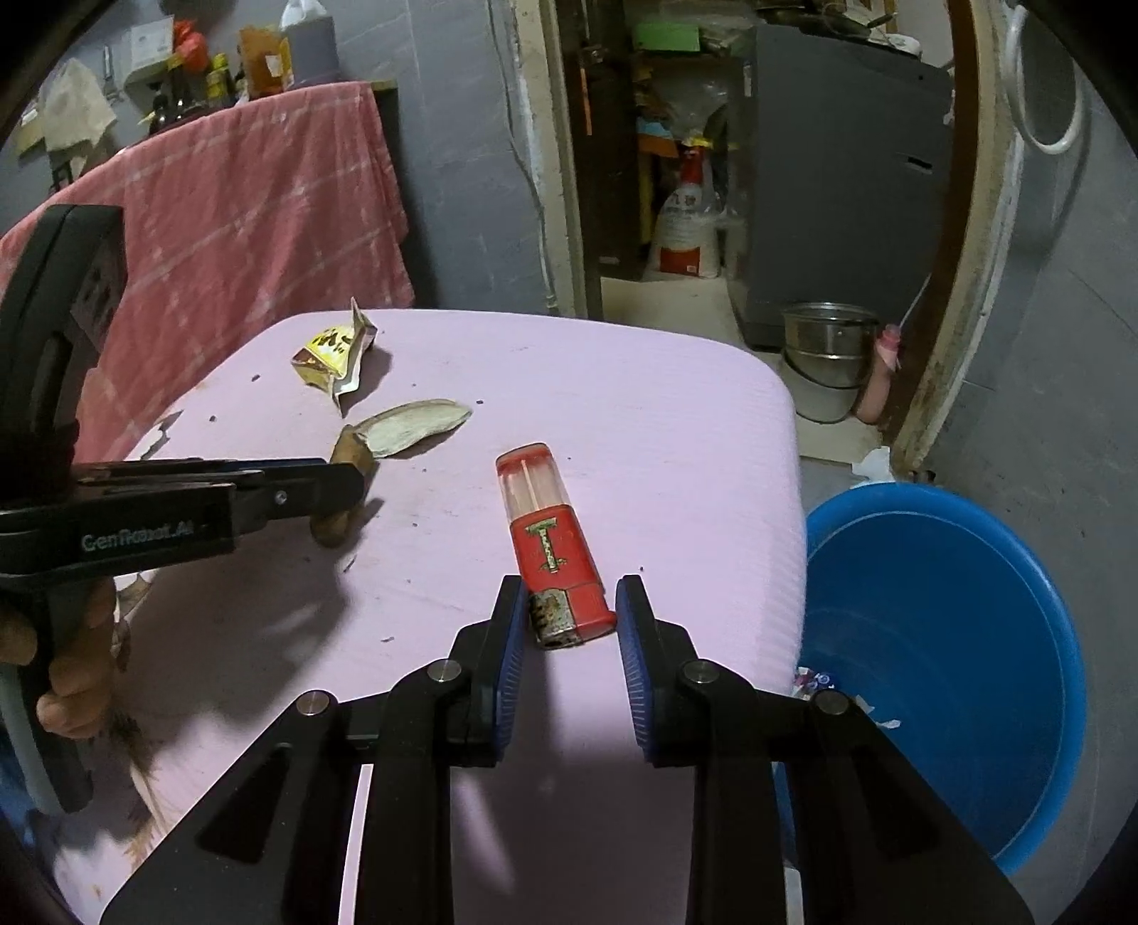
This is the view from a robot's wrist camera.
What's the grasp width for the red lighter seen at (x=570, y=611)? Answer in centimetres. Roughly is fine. around 2 cm
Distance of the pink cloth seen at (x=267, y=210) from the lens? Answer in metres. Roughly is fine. around 0.34 m
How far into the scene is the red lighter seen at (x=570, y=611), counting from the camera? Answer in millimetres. around 119 mm
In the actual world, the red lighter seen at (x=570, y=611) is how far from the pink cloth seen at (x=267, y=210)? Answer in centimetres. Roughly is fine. around 52 cm
